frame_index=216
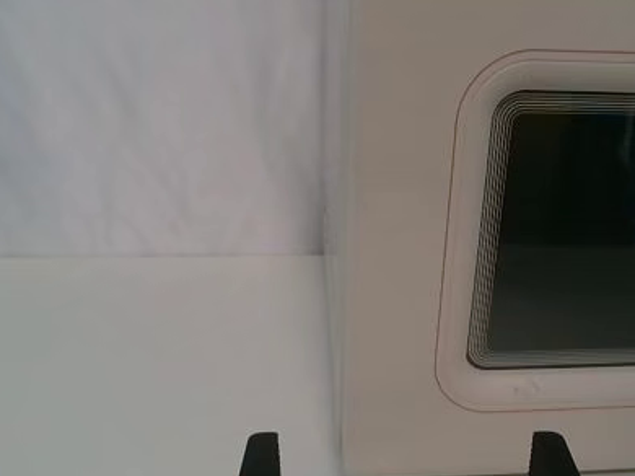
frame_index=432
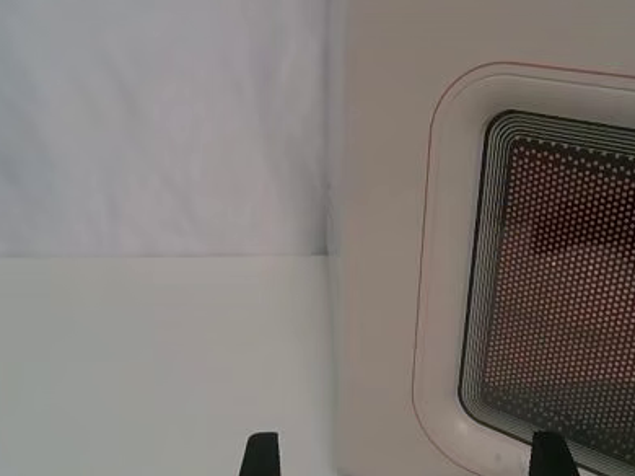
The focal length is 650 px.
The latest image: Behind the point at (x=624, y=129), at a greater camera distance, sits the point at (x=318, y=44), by 328 mm.
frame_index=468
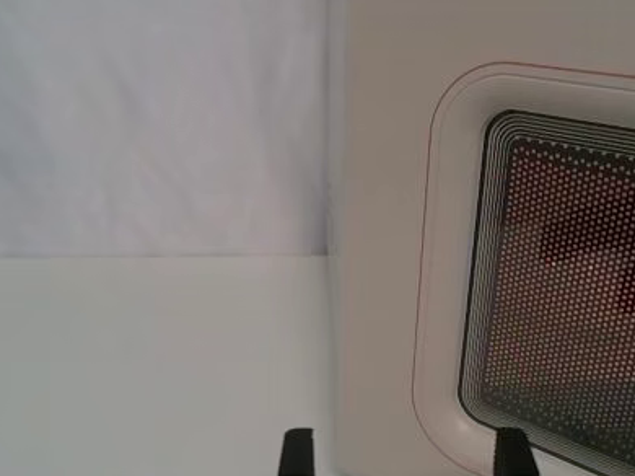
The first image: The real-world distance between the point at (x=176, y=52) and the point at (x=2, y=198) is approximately 192 mm.
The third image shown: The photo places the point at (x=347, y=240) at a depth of 257 mm.
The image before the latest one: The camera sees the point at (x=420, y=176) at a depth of 242 mm.
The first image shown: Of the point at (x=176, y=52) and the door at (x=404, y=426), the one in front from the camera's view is the door at (x=404, y=426).
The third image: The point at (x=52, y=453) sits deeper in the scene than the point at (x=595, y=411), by 123 mm.
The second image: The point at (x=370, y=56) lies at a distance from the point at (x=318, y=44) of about 298 mm.
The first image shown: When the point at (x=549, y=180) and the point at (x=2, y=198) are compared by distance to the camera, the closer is the point at (x=549, y=180).
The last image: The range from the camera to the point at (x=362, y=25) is 223 mm.
